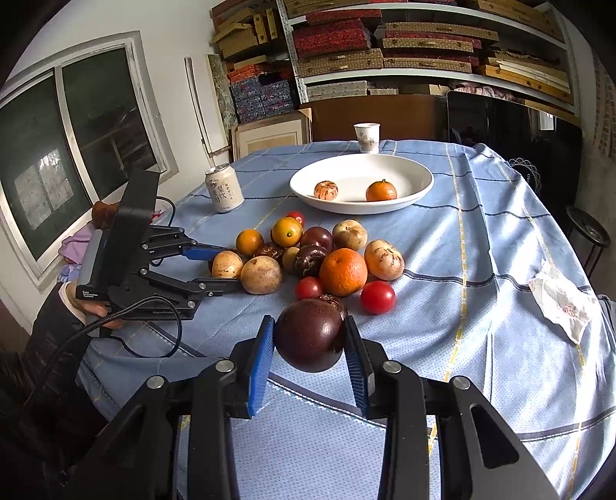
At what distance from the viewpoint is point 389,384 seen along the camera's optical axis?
6.9 cm

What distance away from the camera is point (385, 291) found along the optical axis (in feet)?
0.659

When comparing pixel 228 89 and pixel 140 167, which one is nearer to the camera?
pixel 140 167

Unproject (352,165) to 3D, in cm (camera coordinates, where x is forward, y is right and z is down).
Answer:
(48.4, 9.3, -21.1)

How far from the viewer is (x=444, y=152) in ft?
1.795

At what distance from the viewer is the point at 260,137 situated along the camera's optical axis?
1498 mm

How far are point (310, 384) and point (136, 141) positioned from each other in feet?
5.477

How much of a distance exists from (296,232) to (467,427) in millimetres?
255

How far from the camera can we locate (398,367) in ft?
0.241

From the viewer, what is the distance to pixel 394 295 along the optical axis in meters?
0.202

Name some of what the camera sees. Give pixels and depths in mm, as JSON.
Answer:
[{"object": "dark purple round fruit", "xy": [309, 335], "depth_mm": 111}]

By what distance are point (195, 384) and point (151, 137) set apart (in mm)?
1694

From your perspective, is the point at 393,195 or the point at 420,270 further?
the point at 393,195

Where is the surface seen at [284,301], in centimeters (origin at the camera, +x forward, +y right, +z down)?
(24.1, -2.6, 4.0)

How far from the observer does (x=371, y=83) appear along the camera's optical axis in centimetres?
114.8

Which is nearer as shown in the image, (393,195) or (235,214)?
(393,195)

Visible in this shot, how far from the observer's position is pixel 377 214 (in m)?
0.344

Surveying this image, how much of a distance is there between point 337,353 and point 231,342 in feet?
0.403
